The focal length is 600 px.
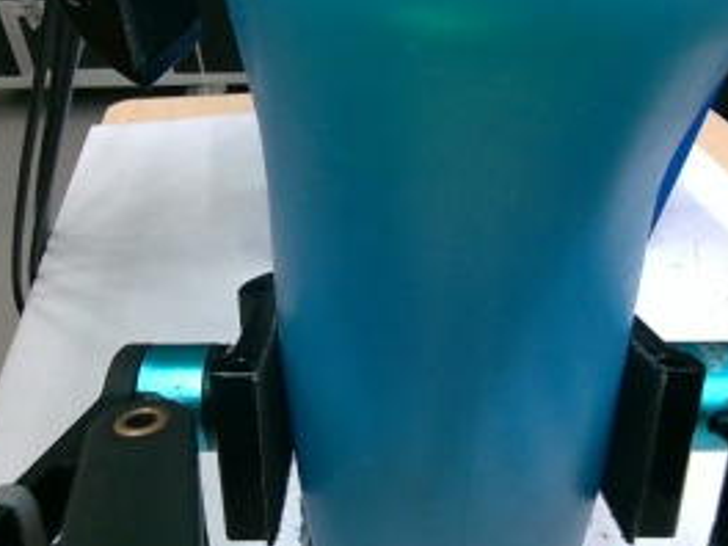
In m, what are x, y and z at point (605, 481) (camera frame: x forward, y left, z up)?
(0.085, -0.035, -0.030)

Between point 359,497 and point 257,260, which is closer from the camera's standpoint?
point 359,497

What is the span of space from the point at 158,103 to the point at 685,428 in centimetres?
57.7

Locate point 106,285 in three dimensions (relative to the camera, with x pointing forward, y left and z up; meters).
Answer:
(0.355, 0.153, -0.007)

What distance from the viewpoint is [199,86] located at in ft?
7.035

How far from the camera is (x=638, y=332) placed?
0.083 m

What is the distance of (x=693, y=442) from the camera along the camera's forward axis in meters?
0.074

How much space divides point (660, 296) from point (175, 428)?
35.4 centimetres

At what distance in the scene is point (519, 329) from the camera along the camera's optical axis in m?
0.062

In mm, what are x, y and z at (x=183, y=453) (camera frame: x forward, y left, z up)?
(61, 18, -18)

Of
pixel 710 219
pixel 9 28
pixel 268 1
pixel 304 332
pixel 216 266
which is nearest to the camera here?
pixel 268 1

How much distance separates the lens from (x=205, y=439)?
0.077m

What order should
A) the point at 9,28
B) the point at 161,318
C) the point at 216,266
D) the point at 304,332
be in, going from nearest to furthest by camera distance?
the point at 304,332 → the point at 161,318 → the point at 216,266 → the point at 9,28

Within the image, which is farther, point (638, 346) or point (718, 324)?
point (718, 324)

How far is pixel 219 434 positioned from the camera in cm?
7.5

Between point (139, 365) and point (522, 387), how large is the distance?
0.048 m

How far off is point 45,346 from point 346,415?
0.298 metres

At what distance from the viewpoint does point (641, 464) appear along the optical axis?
7.6cm

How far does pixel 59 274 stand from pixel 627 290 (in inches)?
14.31

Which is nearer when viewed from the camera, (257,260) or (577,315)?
(577,315)

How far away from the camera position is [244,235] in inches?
15.48

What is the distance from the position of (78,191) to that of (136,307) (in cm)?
14.5

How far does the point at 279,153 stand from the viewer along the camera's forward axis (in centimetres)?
6.2
